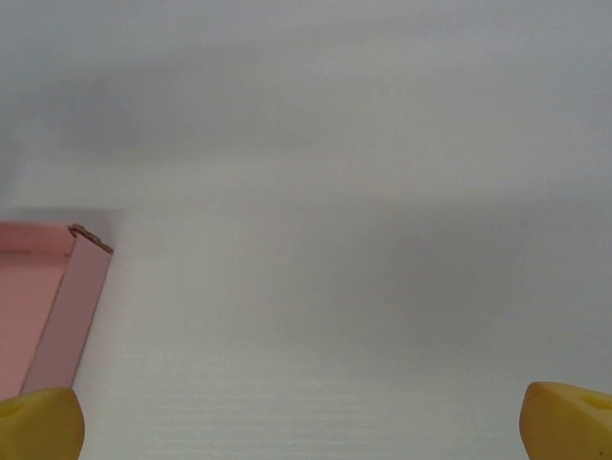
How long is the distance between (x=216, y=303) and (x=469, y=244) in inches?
5.81

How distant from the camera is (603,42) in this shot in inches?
11.40

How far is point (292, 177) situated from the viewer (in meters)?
0.29

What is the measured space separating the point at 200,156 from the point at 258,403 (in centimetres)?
16.8

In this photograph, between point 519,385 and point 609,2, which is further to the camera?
point 609,2

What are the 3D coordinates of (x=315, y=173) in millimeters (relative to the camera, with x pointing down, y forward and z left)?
(-36, 284, -6)

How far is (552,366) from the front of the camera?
0.706 ft

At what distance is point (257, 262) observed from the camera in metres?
0.27

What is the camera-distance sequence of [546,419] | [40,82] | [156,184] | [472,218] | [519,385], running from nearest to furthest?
[546,419]
[519,385]
[472,218]
[156,184]
[40,82]

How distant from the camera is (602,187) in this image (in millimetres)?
249

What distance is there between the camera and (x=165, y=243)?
28.1 cm

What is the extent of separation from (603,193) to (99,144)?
1.083 feet

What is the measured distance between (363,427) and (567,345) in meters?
0.11

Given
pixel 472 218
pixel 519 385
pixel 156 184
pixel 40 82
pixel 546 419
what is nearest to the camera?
pixel 546 419

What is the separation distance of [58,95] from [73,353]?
0.713ft

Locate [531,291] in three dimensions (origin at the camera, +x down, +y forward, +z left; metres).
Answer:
(0.032, 0.232, -0.117)

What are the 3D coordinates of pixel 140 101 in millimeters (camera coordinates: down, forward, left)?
(-98, 337, 127)

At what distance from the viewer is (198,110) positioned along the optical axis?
0.32 metres

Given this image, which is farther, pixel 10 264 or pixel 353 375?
pixel 10 264

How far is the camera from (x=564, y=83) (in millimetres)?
282

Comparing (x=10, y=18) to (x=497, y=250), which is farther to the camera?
(x=10, y=18)

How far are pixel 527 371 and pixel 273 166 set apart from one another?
0.612 feet

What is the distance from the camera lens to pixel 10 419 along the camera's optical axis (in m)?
0.07
